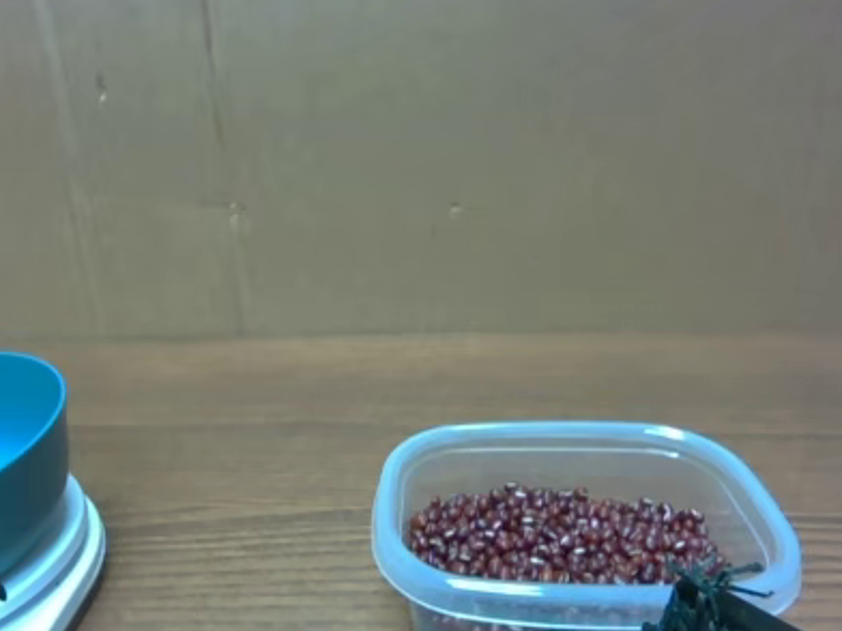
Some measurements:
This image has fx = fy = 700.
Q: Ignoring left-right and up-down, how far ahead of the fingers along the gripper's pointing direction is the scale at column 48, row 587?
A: About 18 centimetres.
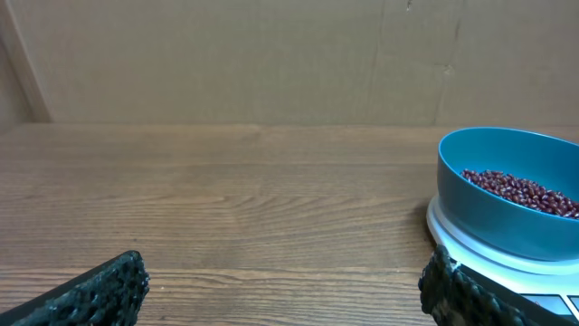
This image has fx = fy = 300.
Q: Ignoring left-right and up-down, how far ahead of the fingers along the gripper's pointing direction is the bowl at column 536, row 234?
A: About 11 centimetres.
